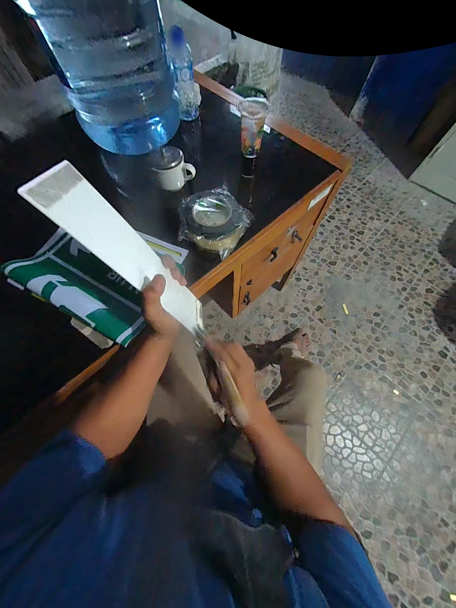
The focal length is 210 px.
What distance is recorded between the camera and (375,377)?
3.544 feet

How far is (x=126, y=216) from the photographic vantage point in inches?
29.50

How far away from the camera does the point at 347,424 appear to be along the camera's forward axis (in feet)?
3.287

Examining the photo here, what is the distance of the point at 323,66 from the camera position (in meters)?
1.903

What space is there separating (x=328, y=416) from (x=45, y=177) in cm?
124.1

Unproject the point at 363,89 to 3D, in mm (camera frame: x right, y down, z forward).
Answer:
(1161, -1836, 1809)

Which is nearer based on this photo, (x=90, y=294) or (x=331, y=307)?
(x=90, y=294)

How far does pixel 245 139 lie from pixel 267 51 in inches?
56.66

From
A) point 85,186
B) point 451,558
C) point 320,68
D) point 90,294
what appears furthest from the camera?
point 320,68

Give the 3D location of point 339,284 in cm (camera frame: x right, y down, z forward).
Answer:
(67.3, -11.7, 127.1)

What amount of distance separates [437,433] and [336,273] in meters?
0.932

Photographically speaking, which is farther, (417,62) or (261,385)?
(417,62)

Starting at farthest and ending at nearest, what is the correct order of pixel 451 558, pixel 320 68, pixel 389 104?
pixel 320 68, pixel 389 104, pixel 451 558

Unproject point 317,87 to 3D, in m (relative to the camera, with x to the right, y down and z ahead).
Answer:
(0.852, -2.057, 2.009)

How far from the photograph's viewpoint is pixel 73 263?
0.455 meters

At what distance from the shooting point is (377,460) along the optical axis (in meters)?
0.955

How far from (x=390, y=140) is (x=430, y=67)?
42.2cm

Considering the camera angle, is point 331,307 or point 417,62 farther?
point 417,62

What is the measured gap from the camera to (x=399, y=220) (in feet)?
4.861

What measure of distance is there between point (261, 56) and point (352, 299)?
5.260 feet

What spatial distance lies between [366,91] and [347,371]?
2.344 meters

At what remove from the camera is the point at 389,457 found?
95.9 cm

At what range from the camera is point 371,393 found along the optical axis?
1052mm
